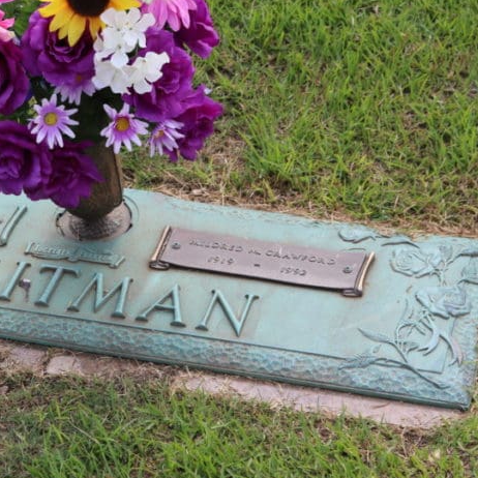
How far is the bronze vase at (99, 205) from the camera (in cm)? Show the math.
Opposite edges: (99, 143), (99, 240)
Actual size ≈ 28.0 cm
Size in pixels = 240 − 143 = 97 px
Focal length ≈ 1160 px
Depth = focal length × actual size / size in pixels = 1160 × 28.0 / 97 = 334.8 cm
